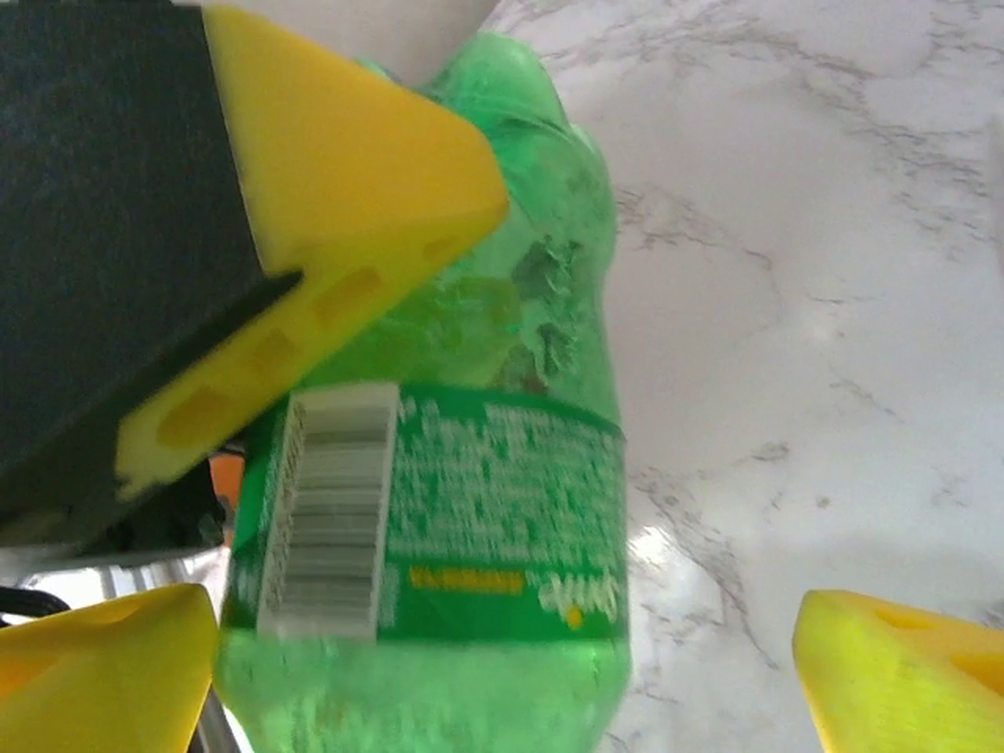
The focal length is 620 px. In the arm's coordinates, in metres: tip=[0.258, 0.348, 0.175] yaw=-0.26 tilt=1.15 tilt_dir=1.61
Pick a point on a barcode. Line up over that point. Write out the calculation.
Barcode: at (330, 502)
Spot straight below the gripper: (505, 619)
Offset right in the picture ≈ -0.003 m
Offset up in the picture ≈ 0.007 m
Picture right, in the arm's axes = (cos(yaw), sin(yaw)) = (cos(-0.26), sin(-0.26)) = (0.966, -0.257)
Picture up, in the arm's axes = (-sin(yaw), cos(yaw)) = (0.257, 0.966)
Move = offset right * picture right + offset up * picture up = -0.003 * (0.966, -0.257) + 0.007 * (0.257, 0.966) = (-0.001, 0.008) m
New position = tip + move = (0.258, 0.348) + (-0.001, 0.008) = (0.257, 0.356) m
Length of the move = sqrt((-0.001)^2 + 0.008^2) = 0.008 m
Already lined up (within 0.02 m)? 0.008 < 0.02, so yes
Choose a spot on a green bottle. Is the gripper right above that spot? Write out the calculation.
Green bottle: at (455, 471)
Spot straight below the gripper: (505, 619)
Offset right in the picture ≈ 0.011 m, ignoring height (the point only appears left of the landing spot because of the viewpoint)
Offset up in the picture ≈ 0.010 m
Picture right, in the arm's axes = (cos(yaw), sin(yaw)) = (cos(-0.26), sin(-0.26)) = (0.966, -0.257)
Picture up, in the arm's axes = (-sin(yaw), cos(yaw)) = (0.257, 0.966)
Move = offset right * picture right + offset up * picture up = 0.011 * (0.966, -0.257) + 0.010 * (0.257, 0.966) = (0.013, 0.007) m
New position = tip + move = (0.258, 0.348) + (0.013, 0.007) = (0.271, 0.355) m
Length of the move = sqrt(0.013^2 + 0.007^2) = 0.015 m
Lined up (within 0.02 m)? 0.015 < 0.02, so yes
